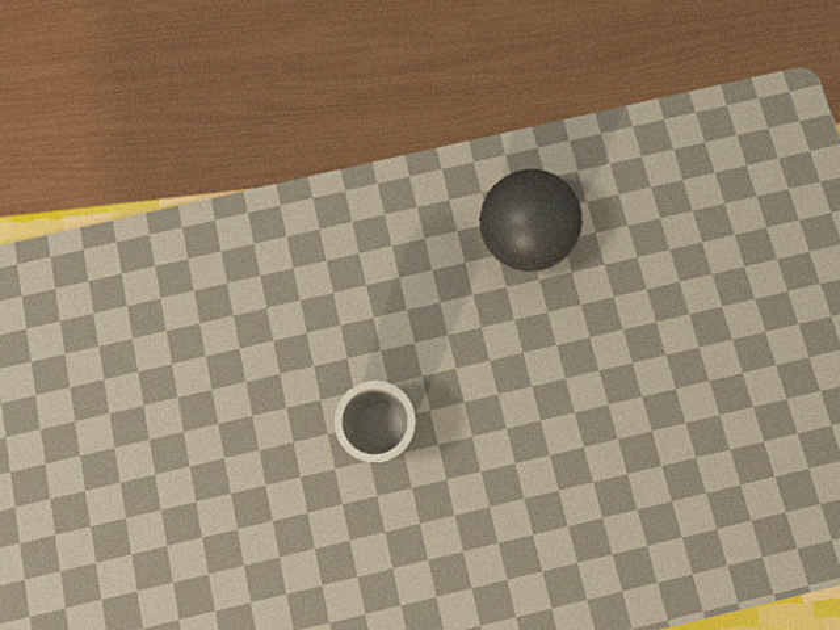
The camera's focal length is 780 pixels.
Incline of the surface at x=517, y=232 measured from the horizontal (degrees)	37
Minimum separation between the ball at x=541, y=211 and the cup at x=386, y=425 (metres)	0.11
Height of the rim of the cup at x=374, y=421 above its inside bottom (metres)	0.05
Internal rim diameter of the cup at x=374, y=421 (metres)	0.04
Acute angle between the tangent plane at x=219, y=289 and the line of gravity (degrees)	90
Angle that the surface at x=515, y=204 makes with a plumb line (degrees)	66
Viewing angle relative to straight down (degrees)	11
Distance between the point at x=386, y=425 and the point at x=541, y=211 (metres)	0.17
